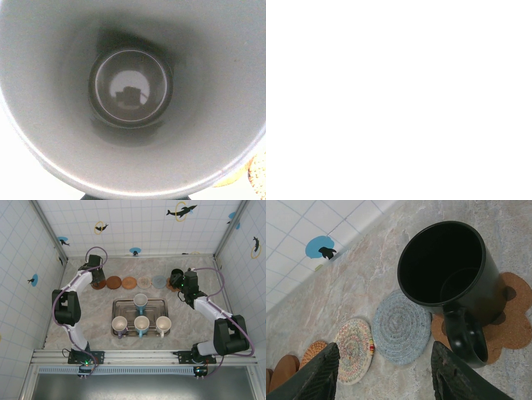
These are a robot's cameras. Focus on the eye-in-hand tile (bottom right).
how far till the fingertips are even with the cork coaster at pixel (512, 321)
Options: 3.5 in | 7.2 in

3.5 in

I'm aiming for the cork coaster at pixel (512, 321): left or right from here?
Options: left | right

right

